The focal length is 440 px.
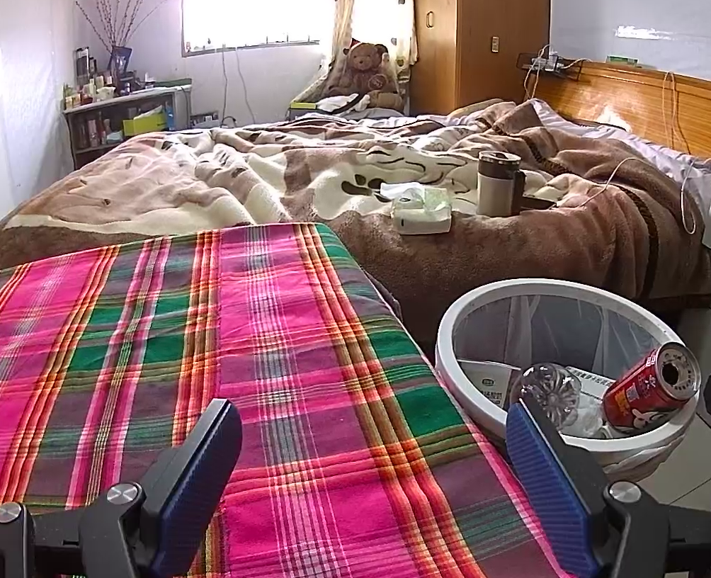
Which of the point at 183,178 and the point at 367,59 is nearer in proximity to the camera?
the point at 183,178

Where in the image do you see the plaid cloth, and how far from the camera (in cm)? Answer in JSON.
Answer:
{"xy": [168, 358], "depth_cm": 33.8}

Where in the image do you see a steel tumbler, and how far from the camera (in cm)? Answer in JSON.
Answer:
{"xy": [496, 183], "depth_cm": 78.7}

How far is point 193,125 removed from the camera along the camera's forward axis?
8.103ft

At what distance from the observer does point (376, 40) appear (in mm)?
2412

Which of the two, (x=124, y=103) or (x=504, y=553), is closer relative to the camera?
(x=504, y=553)

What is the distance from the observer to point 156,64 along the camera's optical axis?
2.300 m

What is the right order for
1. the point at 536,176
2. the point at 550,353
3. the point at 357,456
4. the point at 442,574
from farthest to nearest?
the point at 536,176, the point at 550,353, the point at 357,456, the point at 442,574

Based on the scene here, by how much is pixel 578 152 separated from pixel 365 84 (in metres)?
1.737

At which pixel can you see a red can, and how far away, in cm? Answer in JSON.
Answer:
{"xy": [651, 383], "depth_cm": 25.9}

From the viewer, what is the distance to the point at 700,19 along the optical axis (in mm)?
955

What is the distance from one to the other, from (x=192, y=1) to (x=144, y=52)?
1.437ft

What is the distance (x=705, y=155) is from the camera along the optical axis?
39.60 inches

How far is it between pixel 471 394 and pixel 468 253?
440 millimetres

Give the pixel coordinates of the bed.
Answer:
(452, 188)

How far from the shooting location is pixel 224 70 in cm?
242.6

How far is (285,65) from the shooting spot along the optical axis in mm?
2488

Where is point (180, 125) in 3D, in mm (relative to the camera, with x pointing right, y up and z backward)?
(-1006, 928, -2220)

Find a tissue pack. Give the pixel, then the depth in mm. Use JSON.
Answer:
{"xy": [421, 210], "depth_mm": 718}

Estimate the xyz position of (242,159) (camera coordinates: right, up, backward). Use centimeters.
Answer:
(-28.8, 32.7, -104.4)

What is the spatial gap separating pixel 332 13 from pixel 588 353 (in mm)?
2591

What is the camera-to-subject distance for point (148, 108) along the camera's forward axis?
7.128 ft
